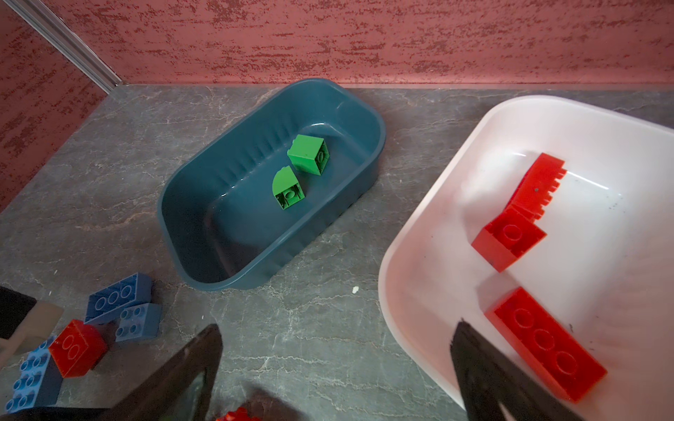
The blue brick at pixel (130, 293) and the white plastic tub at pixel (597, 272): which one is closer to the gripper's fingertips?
The white plastic tub
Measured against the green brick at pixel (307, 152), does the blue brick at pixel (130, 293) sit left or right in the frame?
Left
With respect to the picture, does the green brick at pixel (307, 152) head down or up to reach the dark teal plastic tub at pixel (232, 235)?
Down
